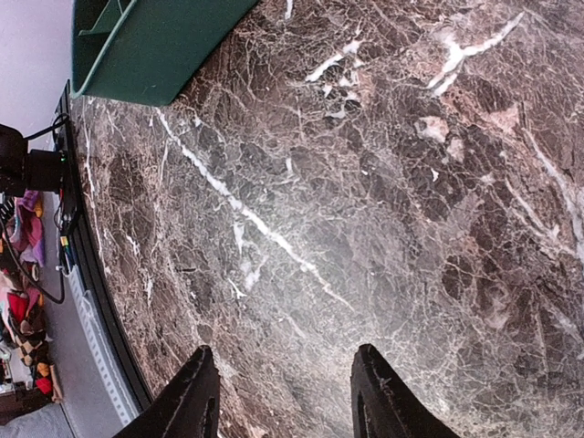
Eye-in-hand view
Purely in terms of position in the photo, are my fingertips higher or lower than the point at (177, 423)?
Higher
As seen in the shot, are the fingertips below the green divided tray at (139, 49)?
Yes
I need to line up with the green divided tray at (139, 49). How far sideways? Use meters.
Left: 0.099 m
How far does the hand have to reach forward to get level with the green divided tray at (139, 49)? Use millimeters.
147 mm
